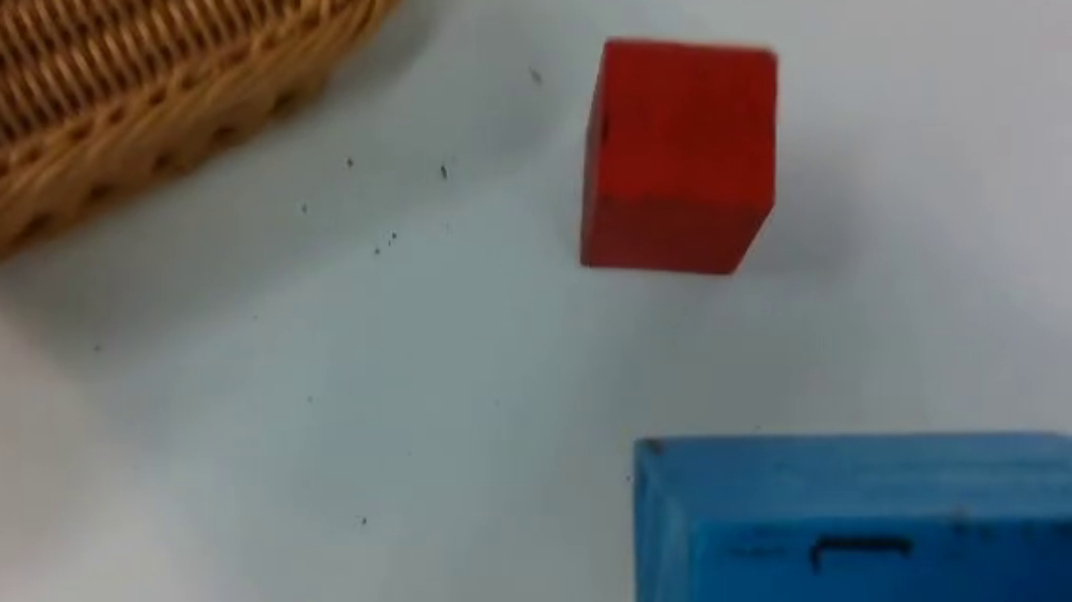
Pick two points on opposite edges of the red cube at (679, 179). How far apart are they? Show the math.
Physical size ≈ 6.6 cm
Opposite edges: (674, 269), (688, 46)
Apparent size = sqrt((688 - 674)^2 + (269 - 46)^2) = 223 px
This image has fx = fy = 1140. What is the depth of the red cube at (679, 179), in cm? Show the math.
Depth = focal length * physical size / apparent size = 1140 * 6.6 / 223 = 33.7 cm
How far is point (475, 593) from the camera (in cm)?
33.7
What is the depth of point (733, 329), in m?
0.359
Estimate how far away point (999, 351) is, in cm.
35.8
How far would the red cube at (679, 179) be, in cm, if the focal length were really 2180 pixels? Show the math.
Depth = focal length * physical size / apparent size = 2180 * 6.6 / 223 = 64.5 cm
